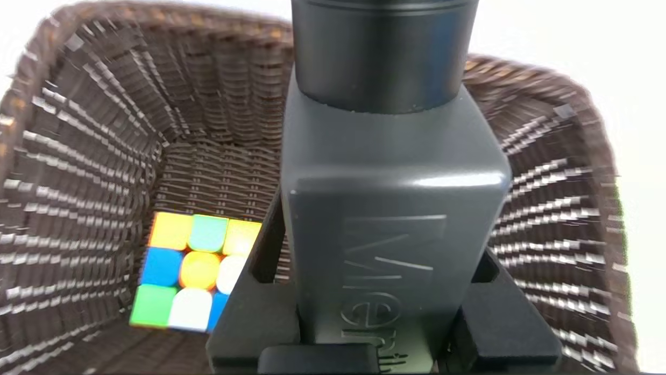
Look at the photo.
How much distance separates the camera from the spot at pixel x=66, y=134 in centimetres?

17.7

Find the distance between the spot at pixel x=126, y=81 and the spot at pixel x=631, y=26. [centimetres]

45.1

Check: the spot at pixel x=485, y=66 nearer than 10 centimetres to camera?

no

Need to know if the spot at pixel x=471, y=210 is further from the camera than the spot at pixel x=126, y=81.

no

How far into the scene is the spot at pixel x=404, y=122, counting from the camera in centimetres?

5.6

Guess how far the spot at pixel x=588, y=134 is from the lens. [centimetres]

18.3

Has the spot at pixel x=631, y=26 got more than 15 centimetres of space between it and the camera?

yes

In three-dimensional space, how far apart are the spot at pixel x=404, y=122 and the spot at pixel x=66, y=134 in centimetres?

19.5

